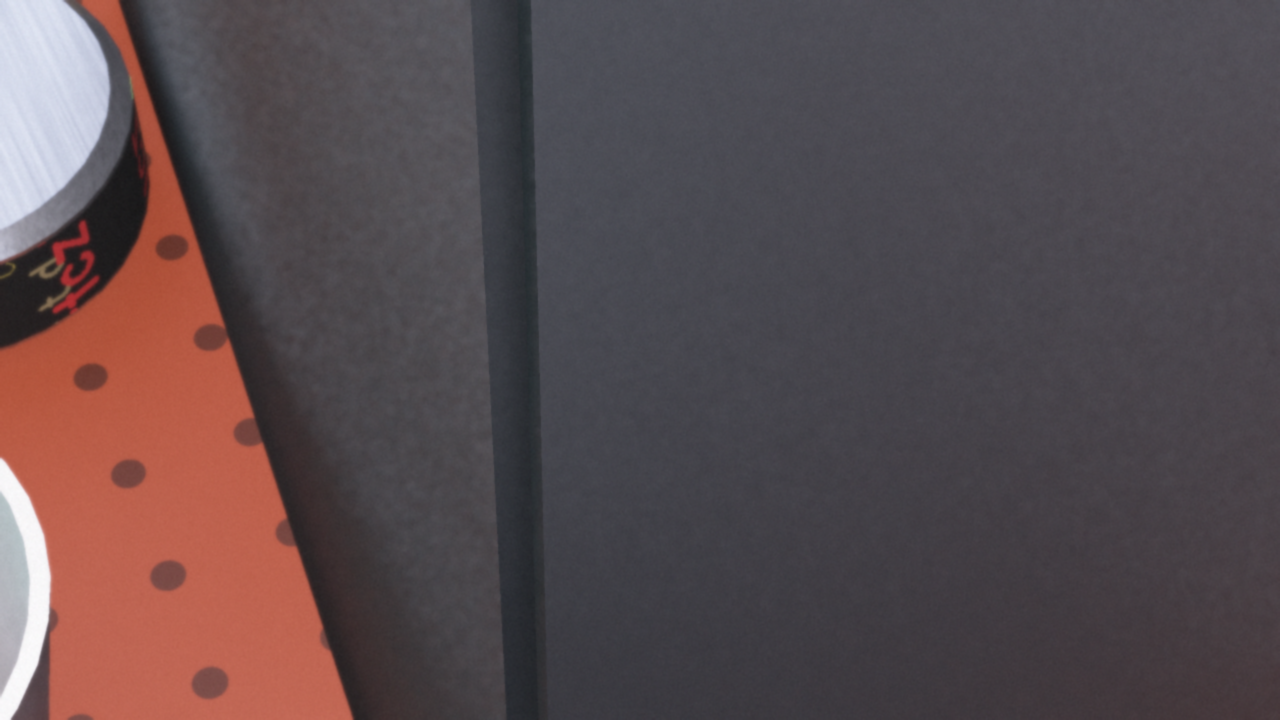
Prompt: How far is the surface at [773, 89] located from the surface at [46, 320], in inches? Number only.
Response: 14.1

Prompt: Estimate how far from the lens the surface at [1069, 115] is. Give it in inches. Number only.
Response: 8.7

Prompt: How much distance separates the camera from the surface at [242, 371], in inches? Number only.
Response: 20.9

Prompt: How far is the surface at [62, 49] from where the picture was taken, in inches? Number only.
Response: 21.5

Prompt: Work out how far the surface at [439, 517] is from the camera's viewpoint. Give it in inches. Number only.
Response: 11.4

